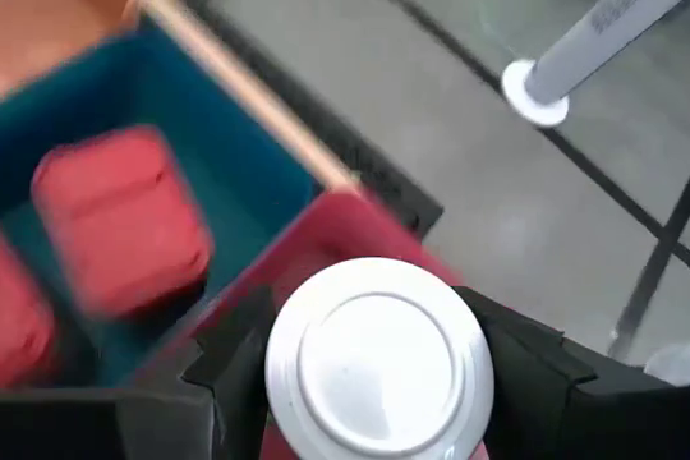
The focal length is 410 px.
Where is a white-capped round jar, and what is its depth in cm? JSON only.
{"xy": [377, 358], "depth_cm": 8.3}
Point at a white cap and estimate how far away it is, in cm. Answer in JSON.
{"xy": [293, 382], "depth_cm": 8.2}
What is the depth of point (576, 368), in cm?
6.2
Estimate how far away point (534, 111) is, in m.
1.553
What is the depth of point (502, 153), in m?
1.449
